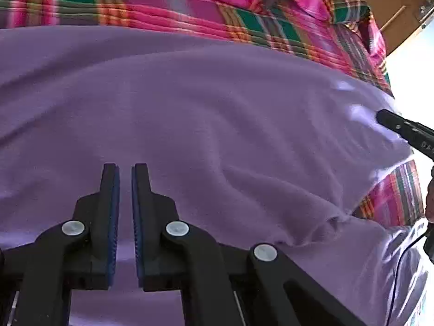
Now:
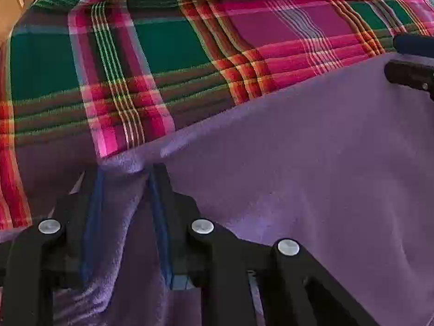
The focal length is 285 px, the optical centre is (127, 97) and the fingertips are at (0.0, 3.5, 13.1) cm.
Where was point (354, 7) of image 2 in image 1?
[239, 12]
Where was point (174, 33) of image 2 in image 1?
out of view
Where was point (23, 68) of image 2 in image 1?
out of view
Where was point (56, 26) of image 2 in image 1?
out of view
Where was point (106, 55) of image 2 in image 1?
out of view
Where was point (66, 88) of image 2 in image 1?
out of view
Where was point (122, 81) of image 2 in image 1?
out of view
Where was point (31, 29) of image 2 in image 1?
out of view
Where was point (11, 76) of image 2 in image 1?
out of view
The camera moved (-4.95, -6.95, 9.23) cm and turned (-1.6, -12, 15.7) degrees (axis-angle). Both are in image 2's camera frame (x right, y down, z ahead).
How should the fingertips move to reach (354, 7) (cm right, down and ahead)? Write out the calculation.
In image 1: (239, 12)
Lens distortion: too large to triangulate
Estimated depth ≈ 19.2 cm
Right of the camera ≈ 21.2 cm
Down from the camera ≈ -8.4 cm
Offset = (right, down, depth) − fingertips = (21.2, -8.4, 19.2) − (0.0, 3.5, 13.1) = (21.2, -11.9, 6.1) cm
Is that point where the fingertips would close? no
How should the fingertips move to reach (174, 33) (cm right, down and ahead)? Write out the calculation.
In image 1: out of view, so can't triangulate
Estimated depth ≈ 17.0 cm
Right of the camera = (x − centre x) × depth / focal length = (174 − 127) × 17.0 / 285 = 2.8 cm
Down from the camera = (y − centre y) × depth / focal length = (33 − 97) × 17.0 / 285 = -3.8 cm
Offset = (right, down, depth) − fingertips = (2.8, -3.8, 17.0) − (0.0, 3.5, 13.1) = (2.8, -7.3, 3.9) cm
Is that point where the fingertips would close? no
